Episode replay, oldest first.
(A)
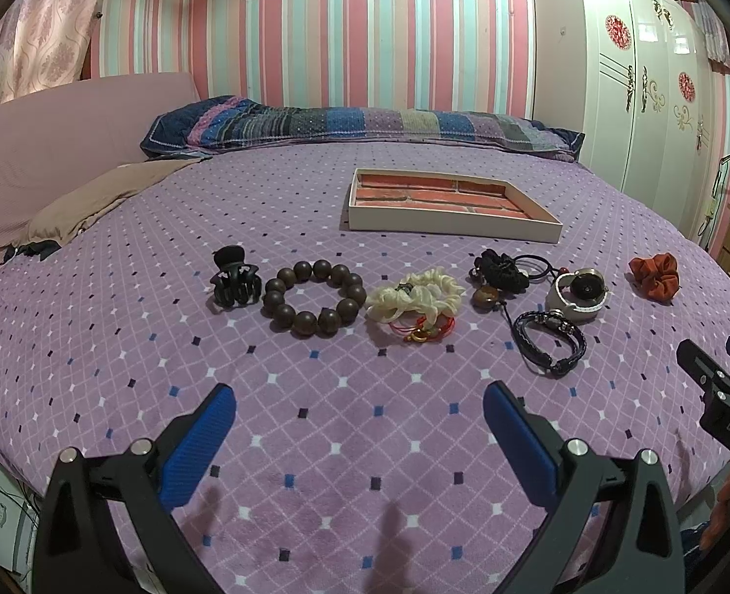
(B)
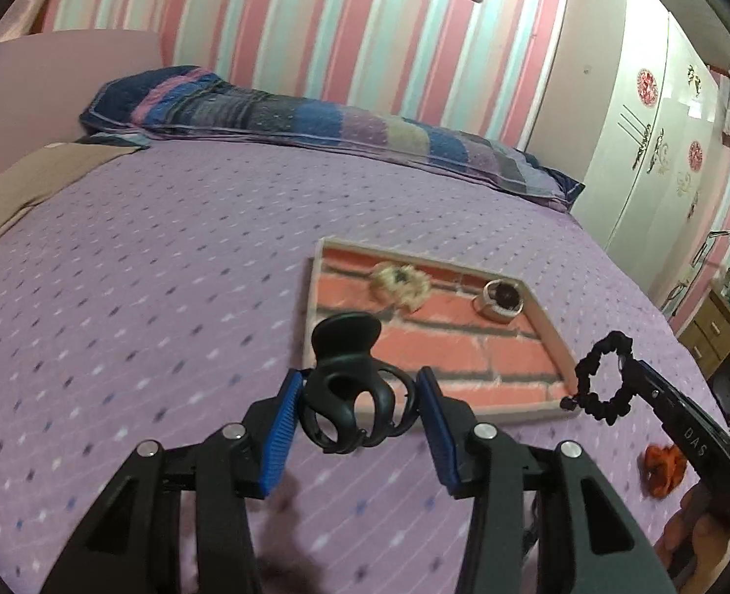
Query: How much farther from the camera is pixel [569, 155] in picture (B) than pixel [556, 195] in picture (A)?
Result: 53.5 cm.
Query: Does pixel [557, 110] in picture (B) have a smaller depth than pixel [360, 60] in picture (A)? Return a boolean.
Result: True
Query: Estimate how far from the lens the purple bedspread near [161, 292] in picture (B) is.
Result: About 28.7 cm.
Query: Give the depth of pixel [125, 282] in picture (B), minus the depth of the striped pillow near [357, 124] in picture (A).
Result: -85.4 cm.
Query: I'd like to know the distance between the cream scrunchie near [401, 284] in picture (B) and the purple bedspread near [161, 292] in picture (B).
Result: About 29.0 cm.
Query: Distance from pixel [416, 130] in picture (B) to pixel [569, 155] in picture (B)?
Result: About 88.8 cm.
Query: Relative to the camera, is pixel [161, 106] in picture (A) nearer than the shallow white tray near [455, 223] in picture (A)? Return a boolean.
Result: False
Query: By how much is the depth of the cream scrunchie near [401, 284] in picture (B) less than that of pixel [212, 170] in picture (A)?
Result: 43.8 cm.
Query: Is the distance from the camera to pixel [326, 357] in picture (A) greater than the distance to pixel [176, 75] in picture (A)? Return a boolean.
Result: False
